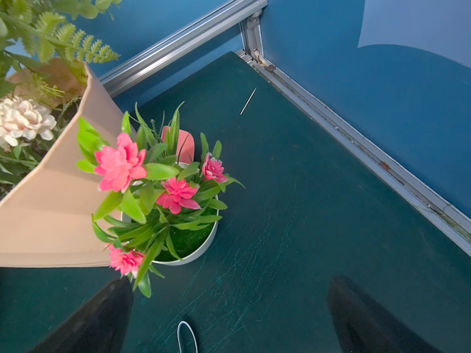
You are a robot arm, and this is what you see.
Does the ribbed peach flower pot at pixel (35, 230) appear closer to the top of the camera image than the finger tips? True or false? True.
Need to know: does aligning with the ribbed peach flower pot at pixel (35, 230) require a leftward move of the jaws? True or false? True.
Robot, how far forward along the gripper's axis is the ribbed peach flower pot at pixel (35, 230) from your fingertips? Approximately 73 mm.
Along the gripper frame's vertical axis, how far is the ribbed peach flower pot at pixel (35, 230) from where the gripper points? Down 29 mm.
